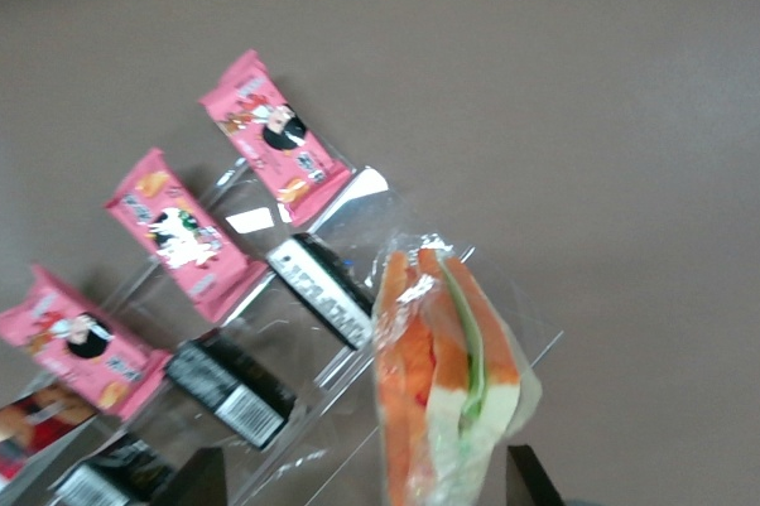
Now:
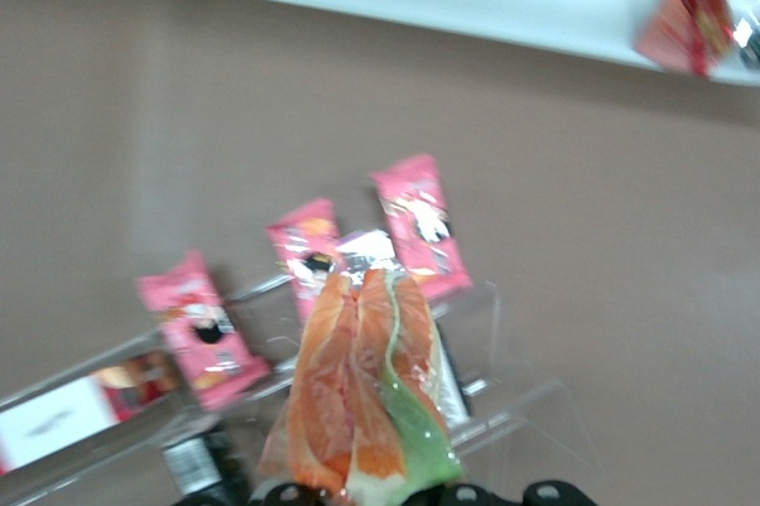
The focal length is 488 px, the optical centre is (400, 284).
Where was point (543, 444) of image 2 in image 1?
[517, 322]
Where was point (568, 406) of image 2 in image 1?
[530, 271]
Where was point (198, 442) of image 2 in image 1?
[85, 469]
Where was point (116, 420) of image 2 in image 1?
[6, 479]
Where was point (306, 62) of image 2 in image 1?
[80, 2]
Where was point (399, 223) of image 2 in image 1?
[244, 142]
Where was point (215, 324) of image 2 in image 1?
[92, 335]
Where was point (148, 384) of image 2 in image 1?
[40, 426]
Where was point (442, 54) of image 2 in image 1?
out of view
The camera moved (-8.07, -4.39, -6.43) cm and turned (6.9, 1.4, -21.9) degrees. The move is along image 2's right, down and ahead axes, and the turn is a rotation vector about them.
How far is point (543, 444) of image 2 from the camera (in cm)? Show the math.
Match in image 1: (517, 322)
Lens distortion: small
Corrected for the turn = (517, 322) rotated by (-6.9, -1.4, 21.9) degrees = (473, 420)
Disparity in x = 473 - 543 = -70 px
Pixels from centre = 473 - 400 = 73 px
Depth = (focal length * move right - pixels from centre * move ahead) / disparity = (488 * (-8.07) - 73 * (-6.43)) / (-70) = (-3938.16 - (-469.39)) / (-70) = -3468.77 / (-70) = 49.6 cm
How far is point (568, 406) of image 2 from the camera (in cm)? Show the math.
Match in image 1: (530, 271)
Lens distortion: small
Corrected for the turn = (530, 271) rotated by (-6.9, -1.4, 21.9) degrees = (503, 376)
Disparity in x = 503 - 568 = -65 px
Pixels from centre = 503 - 400 = 103 px
Depth = (focal length * move right - pixels from centre * move ahead) / disparity = (488 * (-8.07) - 103 * (-6.43)) / (-65) = (-3938.16 - (-662.29)) / (-65) = -3275.87 / (-65) = 50.4 cm
